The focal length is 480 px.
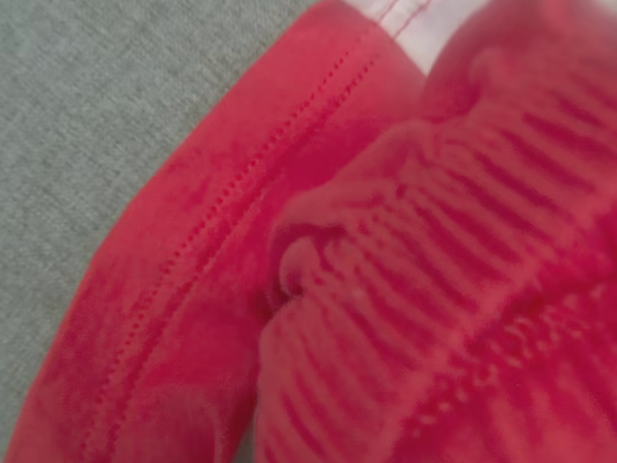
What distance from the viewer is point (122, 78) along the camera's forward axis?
103 millimetres

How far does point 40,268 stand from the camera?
0.100 m

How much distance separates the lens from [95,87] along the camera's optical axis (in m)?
0.102

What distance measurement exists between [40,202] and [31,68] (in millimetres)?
28

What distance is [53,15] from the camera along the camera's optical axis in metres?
0.103

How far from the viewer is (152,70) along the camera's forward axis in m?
0.103

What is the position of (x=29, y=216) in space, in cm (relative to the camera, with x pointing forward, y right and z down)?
(10.1, -5.7, -0.3)

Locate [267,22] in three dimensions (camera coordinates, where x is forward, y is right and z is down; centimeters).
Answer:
(10.5, -0.9, -4.5)

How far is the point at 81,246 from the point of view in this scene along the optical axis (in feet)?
0.330

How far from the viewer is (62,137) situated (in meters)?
0.102

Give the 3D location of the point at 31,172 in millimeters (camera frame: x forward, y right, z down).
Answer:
(101, -57, -12)

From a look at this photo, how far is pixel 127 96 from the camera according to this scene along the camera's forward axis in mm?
103

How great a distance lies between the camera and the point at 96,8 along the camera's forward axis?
0.104 m
